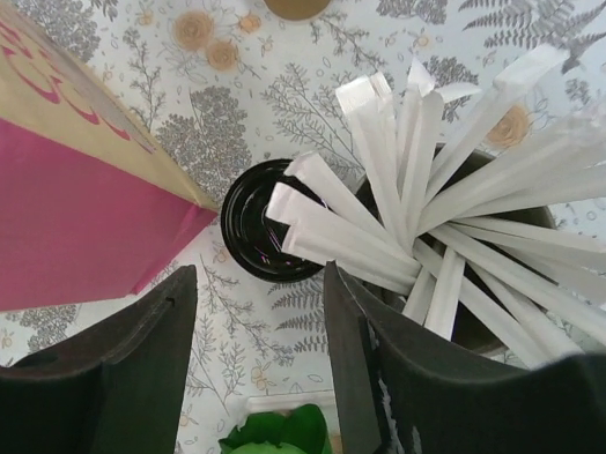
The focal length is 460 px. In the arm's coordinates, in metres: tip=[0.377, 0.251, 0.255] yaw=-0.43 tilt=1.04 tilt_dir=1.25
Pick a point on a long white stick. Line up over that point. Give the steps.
Long white stick: pixel (589, 319)
Spot straight below the gripper: (309, 283)
Offset right in the image ~ 0.116 m
Offset up in the image ~ -0.016 m
Image right, in the arm's axes = (cos(yaw), sin(yaw)) = (cos(-0.43), sin(-0.43)) = (0.909, -0.417)
Image up, in the arm's axes = (-sin(yaw), cos(yaw)) = (0.417, 0.909)
Move = offset right * image right + offset up * image up = 0.116 * (0.909, -0.417) + (-0.016) * (0.417, 0.909) = (0.099, -0.063) m
Target = tip + move = (0.377, 0.251) + (0.099, -0.063) = (0.476, 0.188) m
Length of the move = sqrt(0.099**2 + (-0.063)**2) = 0.117 m
Lined up before the move (within 0.02 m)? 0.117 >= 0.02, so no
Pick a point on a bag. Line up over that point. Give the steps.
Bag: pixel (61, 206)
Spot straight below the gripper: (309, 283)
Offset right in the image ~ -0.100 m
Offset up in the image ~ 0.033 m
Image right, in the arm's axes = (cos(yaw), sin(yaw)) = (cos(-0.43), sin(-0.43)) = (0.909, -0.417)
Image up, in the arm's axes = (-sin(yaw), cos(yaw)) = (0.417, 0.909)
Move = offset right * image right + offset up * image up = -0.100 * (0.909, -0.417) + 0.033 * (0.417, 0.909) = (-0.077, 0.072) m
Target = tip + move = (0.377, 0.251) + (-0.077, 0.072) = (0.300, 0.323) m
Length of the move = sqrt((-0.077)**2 + 0.072**2) = 0.105 m
Lined up before the move (within 0.02 m)? 0.105 >= 0.02, so no
